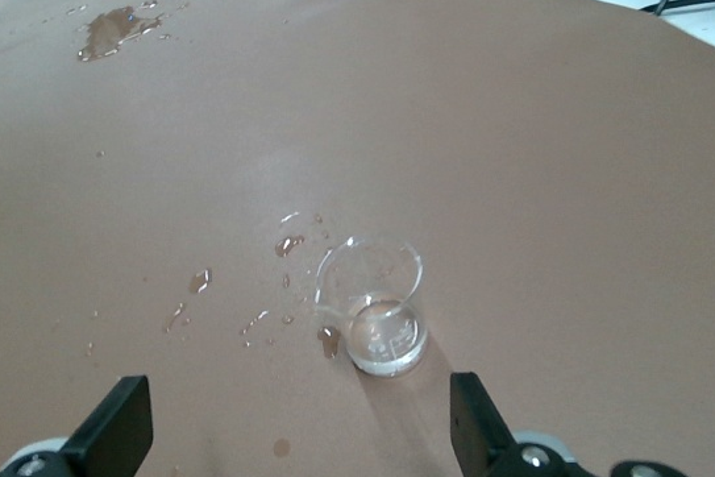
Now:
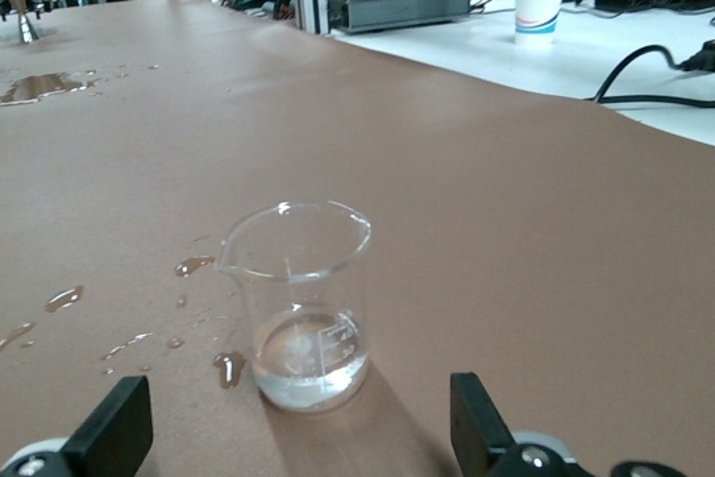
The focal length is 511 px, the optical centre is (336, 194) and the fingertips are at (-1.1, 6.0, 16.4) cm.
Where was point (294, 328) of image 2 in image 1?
[370, 311]
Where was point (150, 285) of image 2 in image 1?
[260, 265]
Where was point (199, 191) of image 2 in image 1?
[280, 162]
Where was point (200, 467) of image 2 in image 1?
[320, 417]
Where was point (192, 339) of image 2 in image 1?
[299, 315]
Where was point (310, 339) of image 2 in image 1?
[382, 329]
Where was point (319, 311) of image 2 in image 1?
[387, 297]
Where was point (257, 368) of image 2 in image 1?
[348, 346]
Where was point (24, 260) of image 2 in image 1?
[161, 244]
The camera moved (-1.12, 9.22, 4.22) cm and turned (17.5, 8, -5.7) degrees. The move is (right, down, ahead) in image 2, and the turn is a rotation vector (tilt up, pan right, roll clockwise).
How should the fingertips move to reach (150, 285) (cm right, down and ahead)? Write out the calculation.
Same point in image 1: (260, 265)
Lens distortion: small
Corrected for the turn = (260, 265) rotated by (-17.5, -8, 5.7) degrees = (157, 429)
Disparity in y = 429 - 285 = 144 px
Pixels from centre = 429 - 194 = 235 px
Depth = (focal length * move down - pixels from centre * move ahead) / disparity = (511 * 9.22 - 235 * 4.22) / 144 = (4711.42 - 991.7) / 144 = 3719.72 / 144 = 25.8 cm
Right of the camera = (x - centre x) * depth / focal length = (150 - 336) * 25.8 / 511 = -9.4 cm
Down from the camera = (y - centre y) * depth / focal length = (285 - 194) * 25.8 / 511 = 4.6 cm
Offset = (right, down, depth) - fingertips = (-9.4, 4.6, 25.8) - (-1.1, 6.0, 16.4) = (-8.3, -1.4, 9.4) cm
Between the fingers? no
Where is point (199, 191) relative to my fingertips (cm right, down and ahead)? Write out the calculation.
Same point in image 1: (280, 162)
Lens distortion: small
Corrected for the turn = (280, 162) rotated by (-17.5, -8, 5.7) degrees = (199, 312)
Disparity in y = 312 - 191 = 121 px
Pixels from centre = 312 - 194 = 118 px
Depth = (focal length * move down - pixels from centre * move ahead) / disparity = (511 * 9.22 - 118 * 4.22) / 121 = (4711.42 - 497.96) / 121 = 4213.46 / 121 = 34.8 cm
Right of the camera = (x - centre x) * depth / focal length = (199 - 336) * 34.8 / 511 = -9.3 cm
Down from the camera = (y - centre y) * depth / focal length = (191 - 194) * 34.8 / 511 = -0.2 cm
Offset = (right, down, depth) - fingertips = (-9.3, -0.2, 34.8) - (-1.1, 6.0, 16.4) = (-8.2, -6.2, 18.4) cm
Between the fingers? no
